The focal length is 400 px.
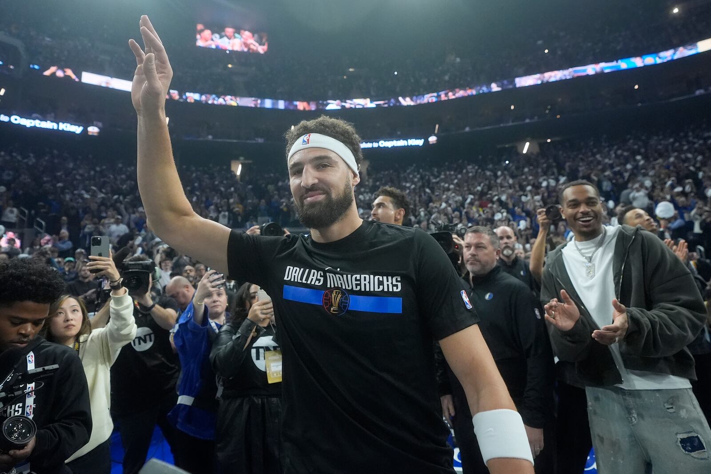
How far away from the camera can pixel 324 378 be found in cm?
133

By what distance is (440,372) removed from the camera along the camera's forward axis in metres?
2.94

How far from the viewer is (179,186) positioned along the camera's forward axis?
1545 mm

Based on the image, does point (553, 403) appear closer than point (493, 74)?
Yes

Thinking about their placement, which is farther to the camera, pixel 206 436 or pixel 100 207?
pixel 100 207

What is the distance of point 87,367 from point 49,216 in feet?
48.7

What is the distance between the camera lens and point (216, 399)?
9.86ft

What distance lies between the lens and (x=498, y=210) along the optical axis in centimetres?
1555

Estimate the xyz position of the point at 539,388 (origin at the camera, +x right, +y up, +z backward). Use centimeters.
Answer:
(122, -100, -264)

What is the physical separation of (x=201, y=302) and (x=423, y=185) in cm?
2055

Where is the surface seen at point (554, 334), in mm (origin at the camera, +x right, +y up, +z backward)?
(1204, -589, -2408)

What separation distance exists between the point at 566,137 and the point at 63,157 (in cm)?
2667

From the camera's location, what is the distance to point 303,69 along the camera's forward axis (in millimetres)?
28797

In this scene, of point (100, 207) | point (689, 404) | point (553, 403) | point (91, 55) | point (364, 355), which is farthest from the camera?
point (91, 55)

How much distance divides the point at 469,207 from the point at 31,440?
55.9 feet

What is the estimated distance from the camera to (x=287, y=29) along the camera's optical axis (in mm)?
29469

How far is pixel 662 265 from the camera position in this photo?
7.31 feet

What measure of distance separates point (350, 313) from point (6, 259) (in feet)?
6.77

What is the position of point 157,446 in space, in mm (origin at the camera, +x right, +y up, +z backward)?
(-2249, -2378, -4520)

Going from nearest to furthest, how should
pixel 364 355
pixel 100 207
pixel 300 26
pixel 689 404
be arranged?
pixel 364 355 → pixel 689 404 → pixel 100 207 → pixel 300 26

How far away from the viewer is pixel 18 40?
18.8 meters

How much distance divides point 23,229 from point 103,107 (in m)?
11.0

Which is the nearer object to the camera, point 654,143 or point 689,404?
point 689,404
